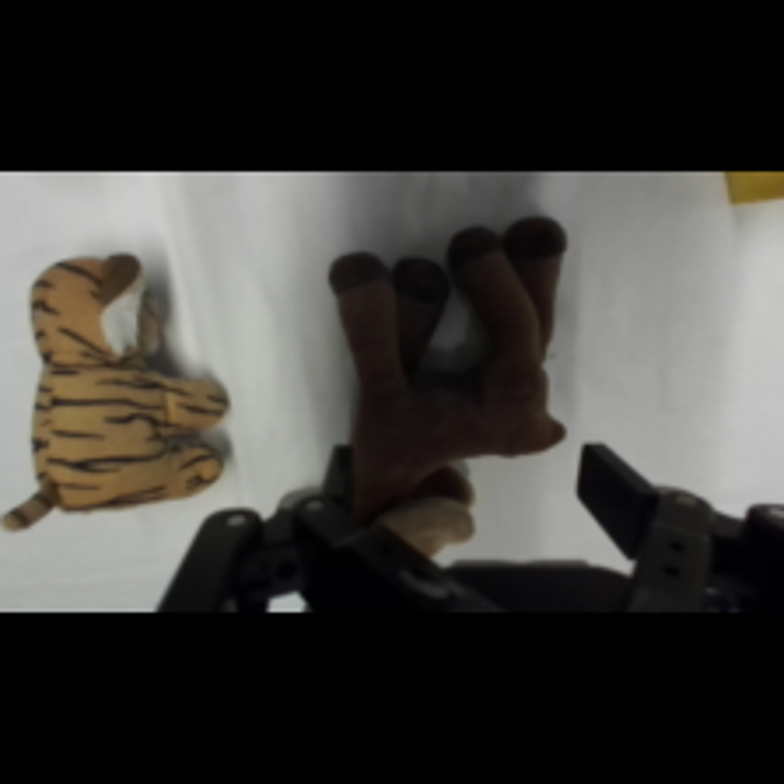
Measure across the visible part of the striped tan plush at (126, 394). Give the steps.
True span ≈ 12.2 cm
Edge pixels: (112, 507), (142, 267)
Apparent span = √((142 − 112)² + (507 − 267)²) = 242 px
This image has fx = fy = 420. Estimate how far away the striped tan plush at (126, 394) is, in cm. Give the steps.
Distance from the camera = focal length × true span / apparent span = 420 × 12.2 / 242 = 21.2 cm
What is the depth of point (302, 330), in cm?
25.1
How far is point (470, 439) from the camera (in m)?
0.23
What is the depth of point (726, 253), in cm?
23.5
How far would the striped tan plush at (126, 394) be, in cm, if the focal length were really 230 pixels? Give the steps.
Distance from the camera = focal length × true span / apparent span = 230 × 12.2 / 242 = 11.6 cm
